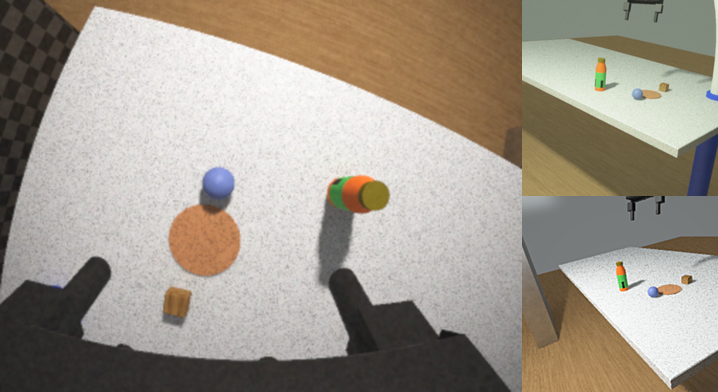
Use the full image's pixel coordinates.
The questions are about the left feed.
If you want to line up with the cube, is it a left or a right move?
left
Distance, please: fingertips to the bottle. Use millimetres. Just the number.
218
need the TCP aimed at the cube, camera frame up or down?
down
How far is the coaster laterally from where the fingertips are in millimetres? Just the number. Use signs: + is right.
-43
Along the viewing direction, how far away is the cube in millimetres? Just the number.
378
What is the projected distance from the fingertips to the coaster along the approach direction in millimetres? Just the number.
266
